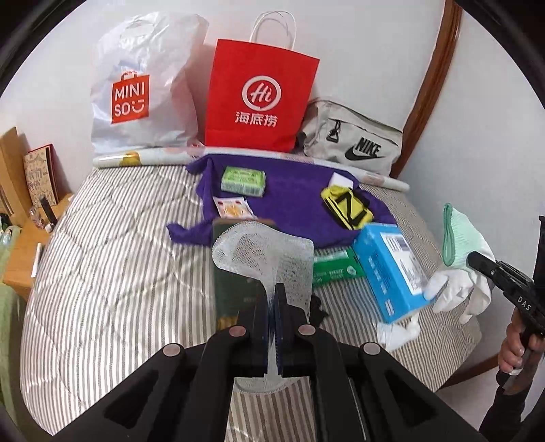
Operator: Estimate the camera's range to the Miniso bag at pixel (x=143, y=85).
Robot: 10.1in
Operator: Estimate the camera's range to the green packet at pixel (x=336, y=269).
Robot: 12.0in
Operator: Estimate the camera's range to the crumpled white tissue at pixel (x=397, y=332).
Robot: 9.4in
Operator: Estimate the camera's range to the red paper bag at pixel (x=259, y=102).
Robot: 15.5in
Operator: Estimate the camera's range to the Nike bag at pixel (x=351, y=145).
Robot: 19.0in
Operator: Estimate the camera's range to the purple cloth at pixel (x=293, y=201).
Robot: 15.3in
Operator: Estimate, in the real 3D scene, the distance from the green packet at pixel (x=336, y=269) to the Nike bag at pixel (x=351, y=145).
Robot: 14.1in
